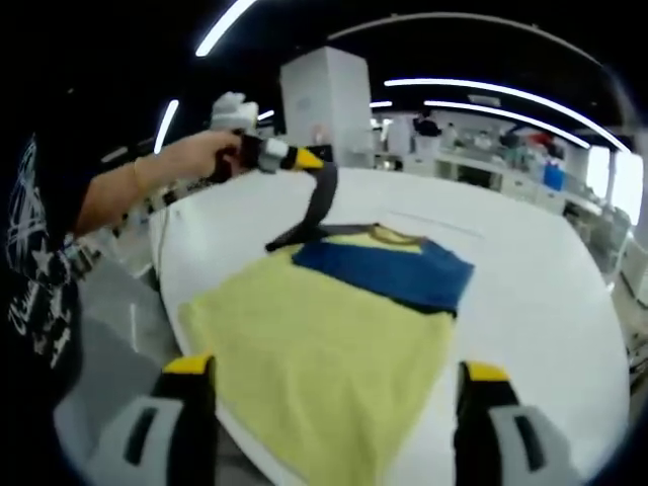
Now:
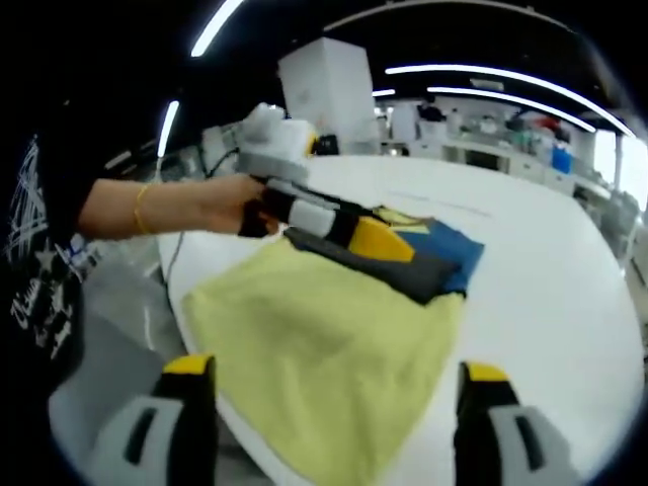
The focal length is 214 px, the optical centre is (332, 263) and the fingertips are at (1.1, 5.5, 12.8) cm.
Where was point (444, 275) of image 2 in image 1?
[435, 295]
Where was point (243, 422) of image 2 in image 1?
[242, 429]
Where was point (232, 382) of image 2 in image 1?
[230, 390]
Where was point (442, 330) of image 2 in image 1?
[434, 347]
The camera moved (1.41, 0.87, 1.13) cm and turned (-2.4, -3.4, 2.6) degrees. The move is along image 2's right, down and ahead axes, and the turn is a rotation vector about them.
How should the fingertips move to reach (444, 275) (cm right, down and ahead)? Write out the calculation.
In image 1: (435, 295)
Lens distortion: small
Without the rotation = (435, 295) rotated by (2.4, 3.4, -2.6) degrees = (452, 282)
Parallax in x = 452 - 444 = 8 px, too small to triangulate
Depth by eye ≈ 25.2 cm
Right of the camera ≈ 14.7 cm
Down from the camera ≈ 1.6 cm
Offset = (right, down, depth) - fingertips = (14.7, 1.6, 25.2) - (1.1, 5.5, 12.8) = (13.6, -3.9, 12.4) cm
If I closed now, would that point be between the fingertips? no
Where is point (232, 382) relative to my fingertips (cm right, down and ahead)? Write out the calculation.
In image 1: (230, 390)
Lens distortion: noticeable, but triangulation still works here
Without the rotation = (230, 390) rotated by (2.4, 3.4, -2.6) degrees = (253, 379)
Parallax in x = 253 - 232 = 21 px
Pixels from centre = 253 - 332 = -79 px
Depth = (focal length × move right - pixels from centre × move ahead) / parallax = (214 × 1.41 - (-79) × 1.13) / 21 = (301.74 - (-89.27)) / 21 = 391.01 / 21 = 18.6 cm
Right of the camera ≈ -10.8 cm
Down from the camera ≈ 12.8 cm
Offset = (right, down, depth) - fingertips = (-10.8, 12.8, 18.6) - (1.1, 5.5, 12.8) = (-11.9, 7.3, 5.8) cm
If I closed now, would that point be between the fingertips? no
